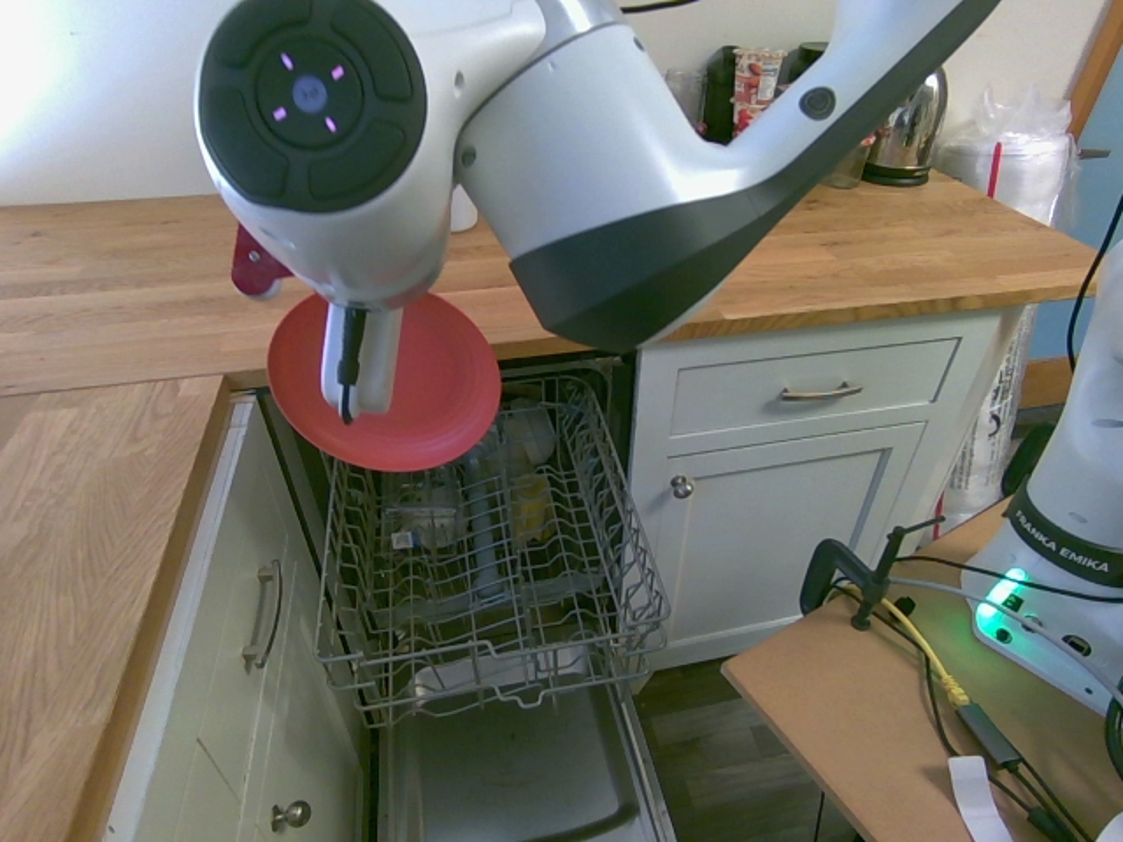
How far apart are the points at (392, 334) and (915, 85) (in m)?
0.299
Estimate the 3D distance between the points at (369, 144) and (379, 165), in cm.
0.7
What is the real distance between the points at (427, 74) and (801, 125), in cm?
15.1
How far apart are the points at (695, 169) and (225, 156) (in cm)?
16.8
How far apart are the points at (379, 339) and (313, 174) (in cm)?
17.6
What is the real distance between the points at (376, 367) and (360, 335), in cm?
2.2
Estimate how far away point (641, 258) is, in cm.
26.1
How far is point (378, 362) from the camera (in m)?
0.387
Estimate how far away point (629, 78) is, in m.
0.263
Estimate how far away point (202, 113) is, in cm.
22.1
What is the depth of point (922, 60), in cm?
27.5
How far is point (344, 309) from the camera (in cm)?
36.8
